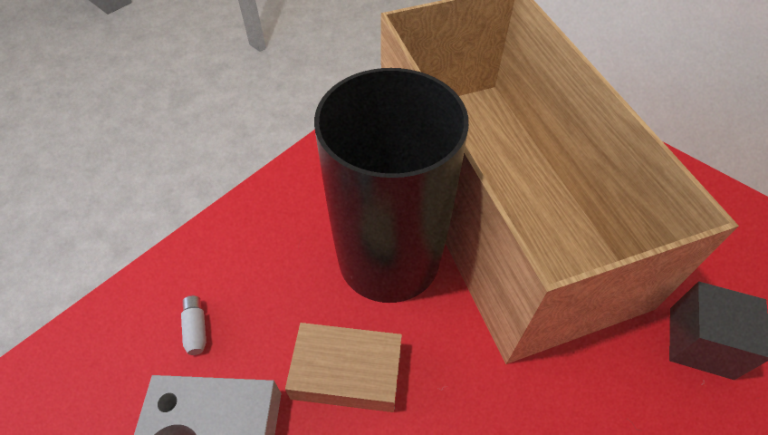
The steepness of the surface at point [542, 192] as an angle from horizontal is 0°.
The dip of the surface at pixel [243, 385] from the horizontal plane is 0°.
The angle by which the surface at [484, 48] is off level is 90°.
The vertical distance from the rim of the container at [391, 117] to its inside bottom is 16.5 cm.
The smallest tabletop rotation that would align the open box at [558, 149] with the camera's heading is 20°.
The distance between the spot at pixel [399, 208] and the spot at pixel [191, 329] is 20.3 cm.
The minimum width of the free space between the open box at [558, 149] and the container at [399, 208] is 0.5 cm.
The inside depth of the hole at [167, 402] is 2.4 cm.
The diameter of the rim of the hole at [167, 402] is 1.3 cm.
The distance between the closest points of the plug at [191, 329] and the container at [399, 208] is 11.7 cm.
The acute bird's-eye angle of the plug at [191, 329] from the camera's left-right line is 74°.
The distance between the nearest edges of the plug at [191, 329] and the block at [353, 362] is 7.5 cm.
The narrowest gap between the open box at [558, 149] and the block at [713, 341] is 1.2 cm.
